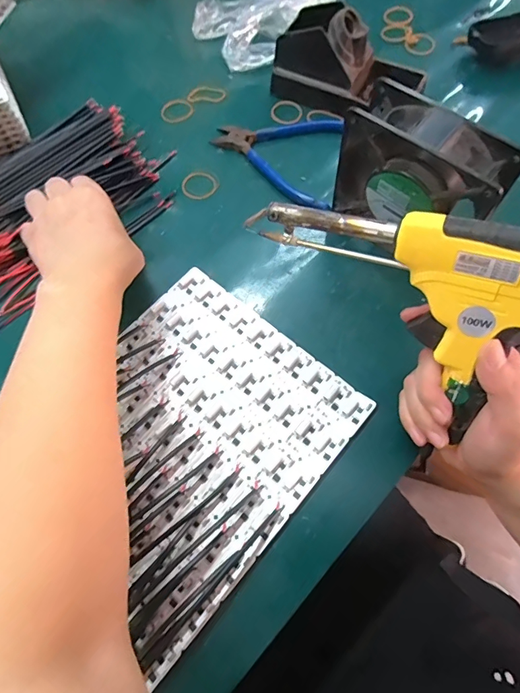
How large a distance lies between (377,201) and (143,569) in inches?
12.64

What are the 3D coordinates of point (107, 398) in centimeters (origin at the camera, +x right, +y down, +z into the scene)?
(-8.7, 3.0, 24.6)

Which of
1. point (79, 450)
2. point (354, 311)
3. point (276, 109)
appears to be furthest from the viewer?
point (276, 109)

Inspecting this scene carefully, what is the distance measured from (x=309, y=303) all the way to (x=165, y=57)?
38.2cm

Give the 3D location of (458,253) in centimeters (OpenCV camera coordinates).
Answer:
(10.7, -5.0, 23.2)

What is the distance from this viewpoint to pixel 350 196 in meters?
0.39

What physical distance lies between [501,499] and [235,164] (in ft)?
1.23

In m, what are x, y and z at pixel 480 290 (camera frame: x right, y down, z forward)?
(0.121, -0.031, 0.236)

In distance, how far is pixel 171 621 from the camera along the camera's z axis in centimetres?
27.6

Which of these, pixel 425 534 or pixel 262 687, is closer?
pixel 262 687

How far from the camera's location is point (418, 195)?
0.31 metres

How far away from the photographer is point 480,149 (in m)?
0.28

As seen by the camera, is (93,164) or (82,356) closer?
(82,356)

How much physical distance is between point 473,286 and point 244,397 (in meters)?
0.18

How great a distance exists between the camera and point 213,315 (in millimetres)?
362

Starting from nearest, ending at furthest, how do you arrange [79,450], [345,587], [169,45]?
[79,450] < [345,587] < [169,45]

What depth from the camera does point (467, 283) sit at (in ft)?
0.78

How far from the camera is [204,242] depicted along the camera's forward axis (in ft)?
1.31

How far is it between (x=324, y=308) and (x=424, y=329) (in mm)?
110

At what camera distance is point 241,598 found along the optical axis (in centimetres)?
28.0

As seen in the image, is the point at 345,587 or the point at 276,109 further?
the point at 276,109

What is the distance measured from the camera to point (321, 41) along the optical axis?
0.41 m
